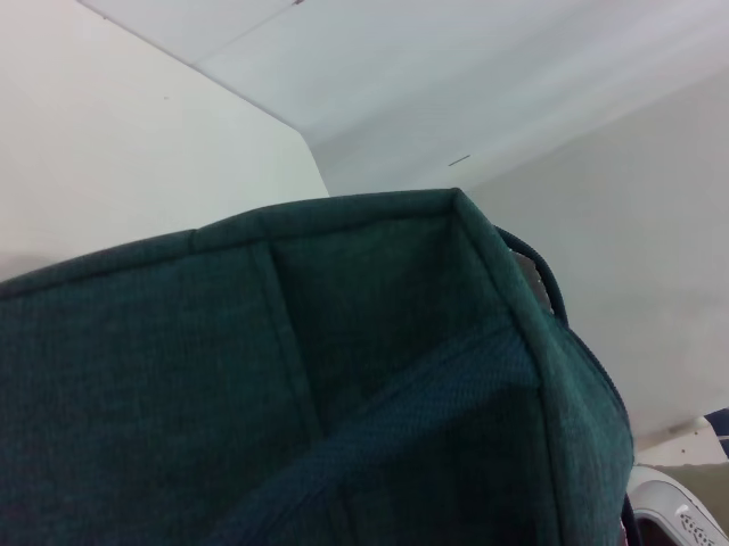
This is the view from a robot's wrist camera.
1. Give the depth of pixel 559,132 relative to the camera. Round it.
133 cm
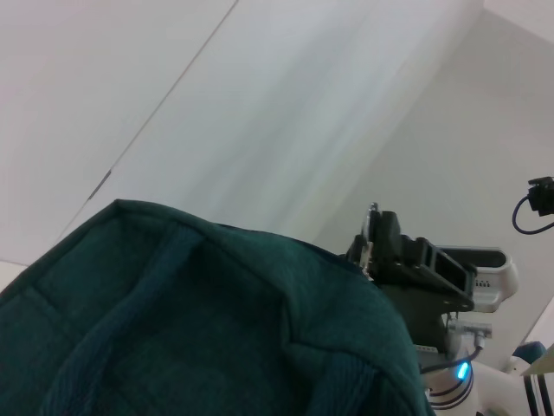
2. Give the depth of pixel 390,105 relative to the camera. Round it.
143 cm
